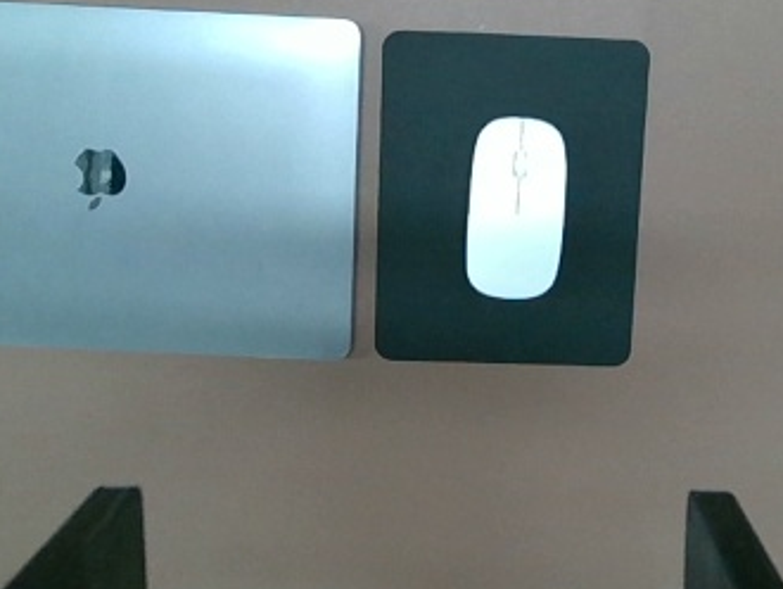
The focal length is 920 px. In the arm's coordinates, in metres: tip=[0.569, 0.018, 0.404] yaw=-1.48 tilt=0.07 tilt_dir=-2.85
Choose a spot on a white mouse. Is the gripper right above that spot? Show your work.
White mouse: at (518, 191)
Spot straight below the gripper: (449, 164)
Gap right in the image ≈ 0.042 m
Gap up in the image ≈ -0.018 m
Image right, in the arm's axes = (cos(yaw), sin(yaw)) = (cos(-1.48), sin(-1.48)) = (0.091, -0.996)
Image up, in the arm's axes = (-sin(yaw), cos(yaw)) = (0.996, 0.091)
Move = gap right · image right + gap up · image up = 0.042 · (0.091, -0.996) + (-0.018) · (0.996, 0.091) = (-0.014, -0.043) m
New position = tip + move = (0.569, 0.018) + (-0.014, -0.043) = (0.555, -0.025) m
Distance to move = √((-0.014)² + (-0.043)²) = 0.045 m
Lined up (within 0.02 m)? 0.045 ≥ 0.02, so no
